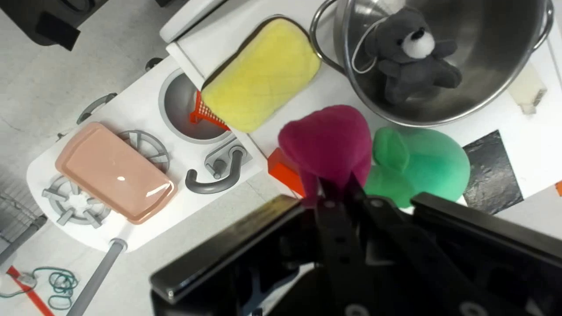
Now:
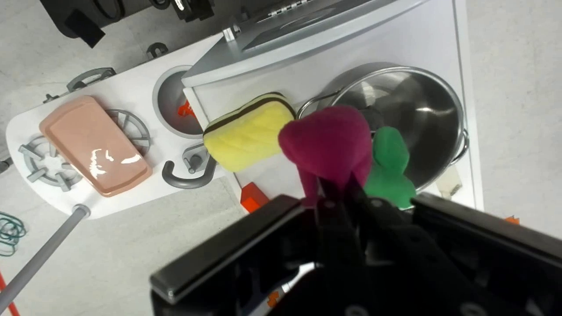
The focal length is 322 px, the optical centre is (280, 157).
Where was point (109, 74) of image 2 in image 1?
[112, 97]
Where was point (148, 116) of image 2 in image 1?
[160, 130]
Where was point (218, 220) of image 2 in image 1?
hidden
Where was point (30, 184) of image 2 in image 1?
[63, 229]
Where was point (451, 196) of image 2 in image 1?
[535, 108]
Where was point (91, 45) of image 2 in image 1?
[69, 48]
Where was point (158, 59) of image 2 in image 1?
[155, 67]
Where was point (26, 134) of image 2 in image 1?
[46, 177]
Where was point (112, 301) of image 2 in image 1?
out of view
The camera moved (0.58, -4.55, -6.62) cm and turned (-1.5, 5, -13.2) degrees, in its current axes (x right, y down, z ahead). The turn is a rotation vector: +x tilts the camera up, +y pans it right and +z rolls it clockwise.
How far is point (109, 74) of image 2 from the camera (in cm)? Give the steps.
Same point in image 1: (112, 97)
Lens distortion: small
Without the rotation = (112, 97) rotated by (1.5, -5, 13.2) degrees = (94, 43)
Parallax in y = 43 - 74 = -31 px
Pixels from centre = 43 - 157 = -114 px
Depth = (focal length · move down - pixels from centre · move ahead) / parallax = (322 · (-4.55) - (-114) · (-6.62)) / (-31) = (-1465.1 - 754.68) / (-31) = -2219.78 / (-31) = 71.6 cm
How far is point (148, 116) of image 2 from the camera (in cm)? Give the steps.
Same point in image 1: (160, 130)
Lens distortion: small
Without the rotation = (160, 130) rotated by (1.5, -5, 13.2) degrees = (137, 89)
Parallax in y = 89 - 116 = -27 px
Pixels from centre = 89 - 157 = -68 px
Depth = (focal length · move down - pixels from centre · move ahead) / parallax = (322 · (-4.55) - (-68) · (-6.62)) / (-27) = (-1465.1 - 450.16) / (-27) = -1915.26 / (-27) = 70.9 cm
